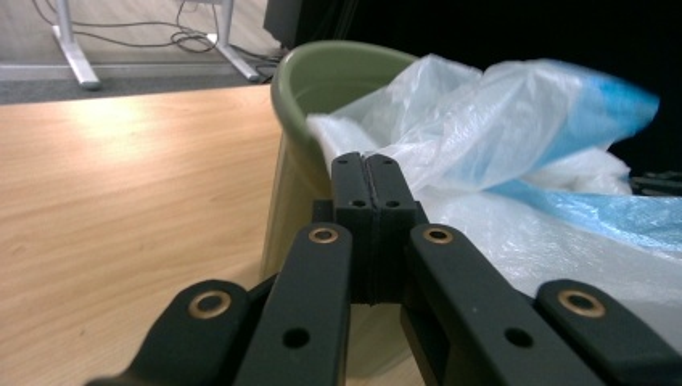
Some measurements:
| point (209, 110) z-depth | 49.1 centimeters. |
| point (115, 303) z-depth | 26.4 centimeters. |
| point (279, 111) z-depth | 17.2 centimeters. |
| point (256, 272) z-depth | 32.5 centimeters. |
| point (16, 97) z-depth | 123.9 centimeters. |
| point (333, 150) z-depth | 14.0 centimeters. |
